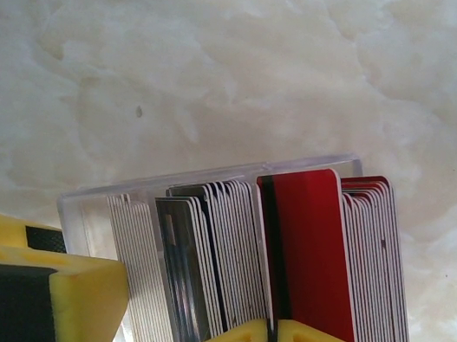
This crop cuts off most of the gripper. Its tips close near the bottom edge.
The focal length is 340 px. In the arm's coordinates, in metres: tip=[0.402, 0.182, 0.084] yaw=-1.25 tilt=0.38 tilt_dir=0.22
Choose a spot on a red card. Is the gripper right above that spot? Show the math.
Red card: at (311, 248)
Spot straight below the gripper: (267, 270)
Gap right in the picture ≈ 0.009 m
Gap up in the picture ≈ 0.025 m
Picture right, in the arm's axes = (cos(yaw), sin(yaw)) = (cos(-1.25), sin(-1.25)) = (0.315, -0.949)
Picture up, in the arm's axes = (-sin(yaw), cos(yaw)) = (0.949, 0.315)
Move = gap right × picture right + gap up × picture up = 0.009 × (0.315, -0.949) + 0.025 × (0.949, 0.315) = (0.027, -0.001) m
Target = tip + move = (0.402, 0.182) + (0.027, -0.001) = (0.429, 0.181) m
Length of the move = √(0.027² + (-0.001)²) = 0.027 m
Lined up (within 0.02 m)? 0.027 ≥ 0.02, so no
